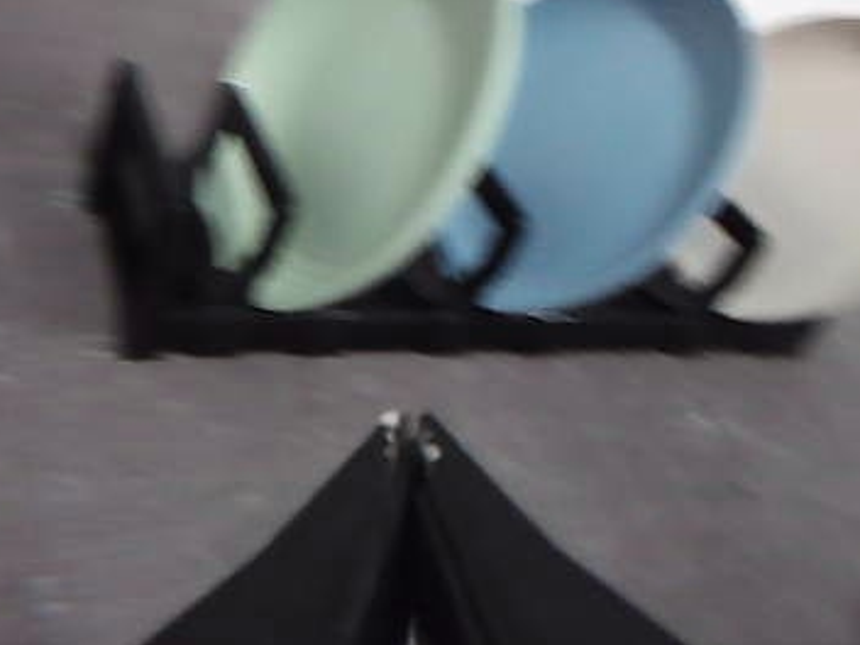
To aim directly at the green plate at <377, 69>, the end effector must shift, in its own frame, down.
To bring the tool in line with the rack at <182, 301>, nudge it left.
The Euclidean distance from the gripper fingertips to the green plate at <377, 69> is 40.3cm.
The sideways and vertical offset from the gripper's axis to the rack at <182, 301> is 9.6cm left and 12.1cm down.
